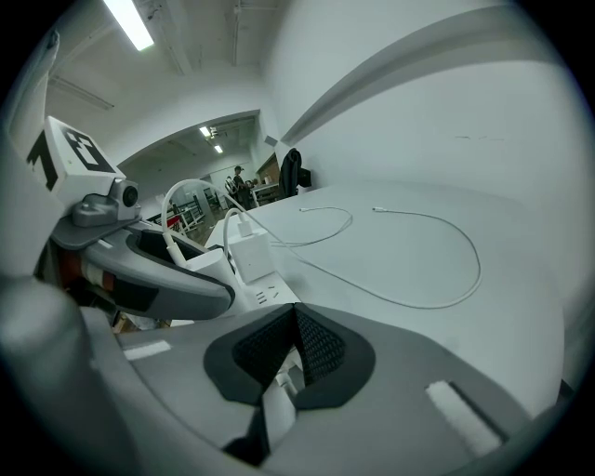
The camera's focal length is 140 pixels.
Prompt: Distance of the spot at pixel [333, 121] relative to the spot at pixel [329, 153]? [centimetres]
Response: As the crow flies, the spot at pixel [329, 153] to the spot at pixel [333, 121] is 34.6 cm.

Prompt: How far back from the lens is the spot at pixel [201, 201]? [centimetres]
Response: The spot at pixel [201, 201] lies at roughly 504.7 cm from the camera.

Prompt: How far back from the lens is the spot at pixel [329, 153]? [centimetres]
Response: The camera is separated from the spot at pixel [329, 153] by 139.0 cm.

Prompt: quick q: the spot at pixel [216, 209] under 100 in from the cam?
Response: No

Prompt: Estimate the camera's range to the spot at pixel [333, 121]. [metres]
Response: From the viewpoint of this photo, the spot at pixel [333, 121] is 1.118 m away.

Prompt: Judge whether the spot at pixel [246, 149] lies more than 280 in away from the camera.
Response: No

